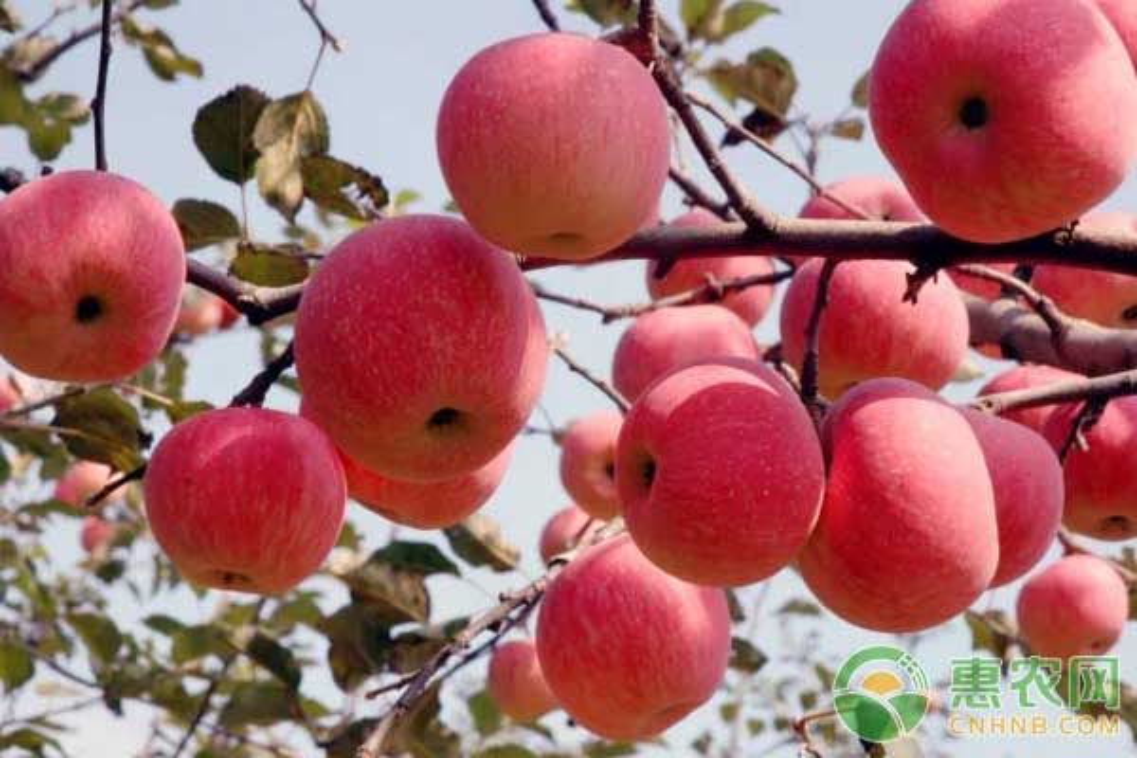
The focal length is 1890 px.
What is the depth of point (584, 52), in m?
0.545
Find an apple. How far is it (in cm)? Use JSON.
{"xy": [419, 349], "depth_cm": 55.8}
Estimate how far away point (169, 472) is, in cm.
61.3
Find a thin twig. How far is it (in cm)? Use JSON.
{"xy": [590, 378], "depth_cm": 82.2}
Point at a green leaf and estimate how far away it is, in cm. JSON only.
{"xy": [288, 148], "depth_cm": 71.3}
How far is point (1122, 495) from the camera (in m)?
0.736
